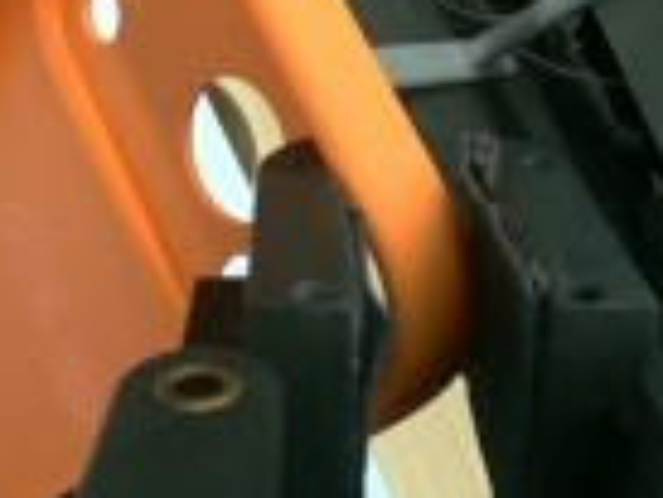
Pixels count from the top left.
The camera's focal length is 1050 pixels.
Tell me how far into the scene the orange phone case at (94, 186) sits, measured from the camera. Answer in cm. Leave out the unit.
13.1

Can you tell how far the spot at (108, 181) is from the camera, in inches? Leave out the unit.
5.0

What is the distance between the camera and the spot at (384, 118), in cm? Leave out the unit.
8.9

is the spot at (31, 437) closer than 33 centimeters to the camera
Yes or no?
Yes.

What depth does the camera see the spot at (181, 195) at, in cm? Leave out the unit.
12.1

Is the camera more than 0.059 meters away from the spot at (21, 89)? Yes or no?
Yes.

